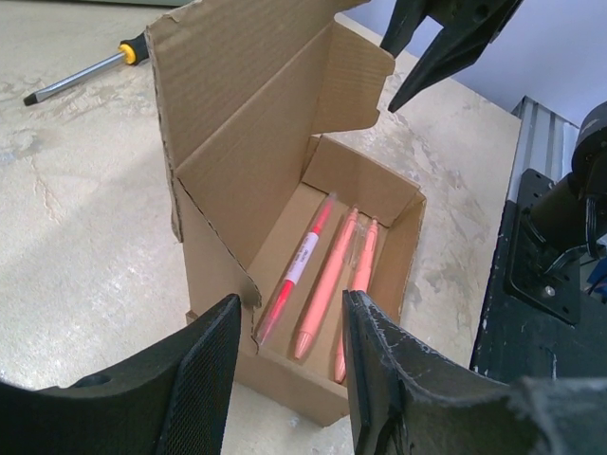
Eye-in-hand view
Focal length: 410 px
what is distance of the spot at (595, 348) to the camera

13.1 inches

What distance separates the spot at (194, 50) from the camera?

4.9 inches

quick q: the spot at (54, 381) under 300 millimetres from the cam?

yes

